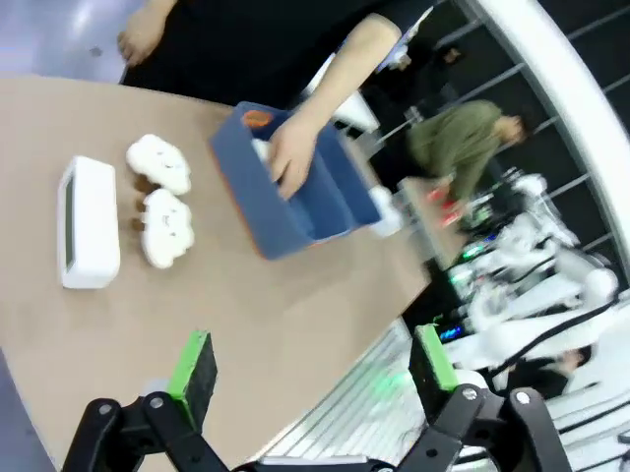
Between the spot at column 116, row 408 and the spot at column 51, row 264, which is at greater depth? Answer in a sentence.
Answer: The more distant is the spot at column 51, row 264.
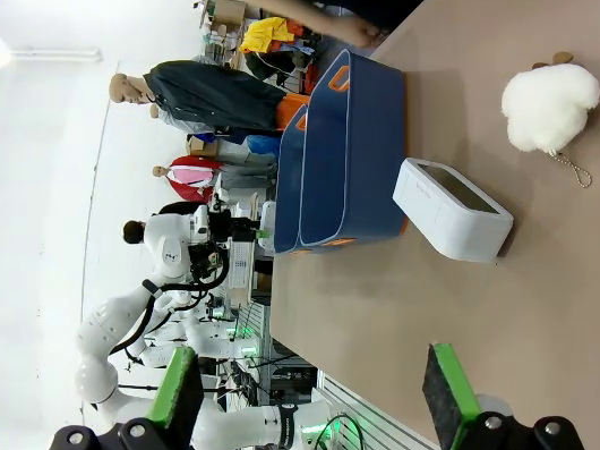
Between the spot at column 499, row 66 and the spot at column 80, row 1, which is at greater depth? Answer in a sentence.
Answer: The more distant is the spot at column 80, row 1.
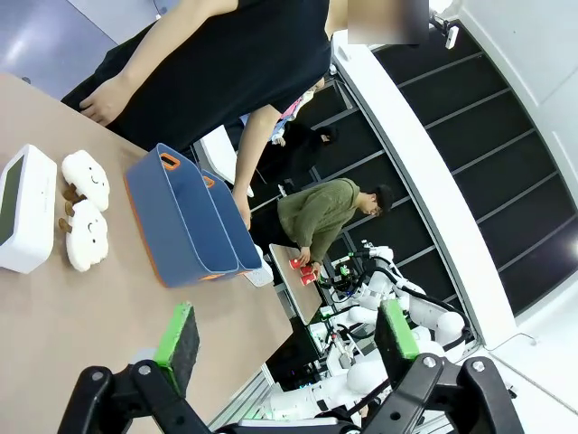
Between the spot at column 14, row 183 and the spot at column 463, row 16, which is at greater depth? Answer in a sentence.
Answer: The more distant is the spot at column 463, row 16.
